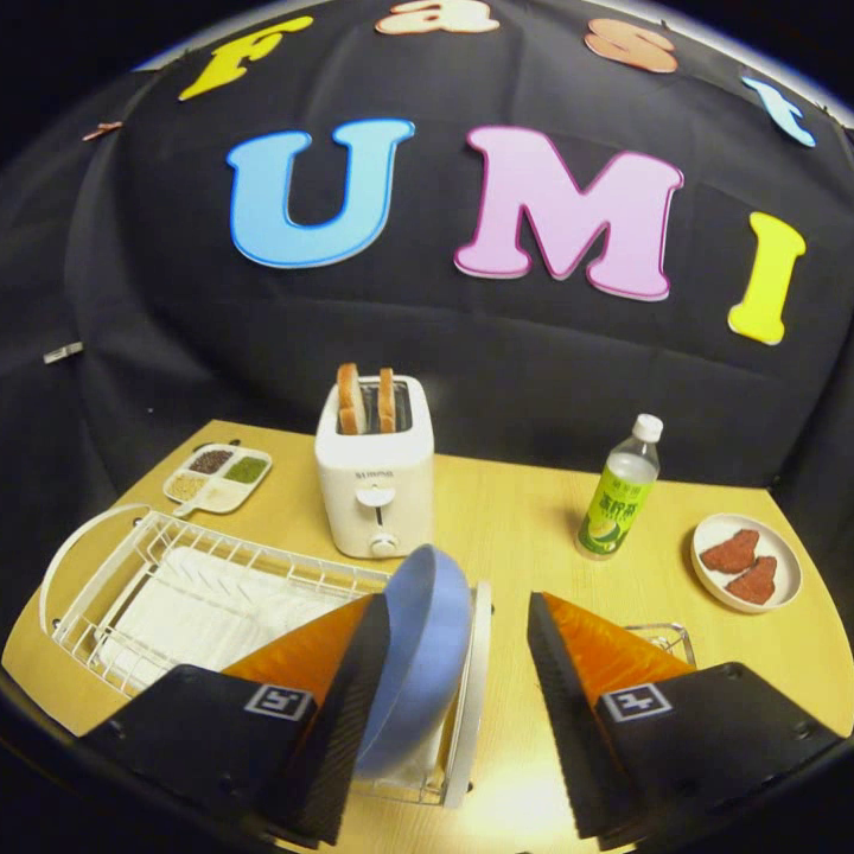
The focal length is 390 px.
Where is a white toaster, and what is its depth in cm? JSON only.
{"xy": [375, 475], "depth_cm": 34.6}
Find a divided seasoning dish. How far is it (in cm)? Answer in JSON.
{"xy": [218, 477], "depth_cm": 48.0}
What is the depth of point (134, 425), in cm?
63.8
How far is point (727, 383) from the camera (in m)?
0.615
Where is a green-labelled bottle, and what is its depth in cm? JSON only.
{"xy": [619, 492], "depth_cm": 38.7}
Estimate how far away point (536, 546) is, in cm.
46.6
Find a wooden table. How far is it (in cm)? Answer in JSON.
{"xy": [517, 510], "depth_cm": 52.5}
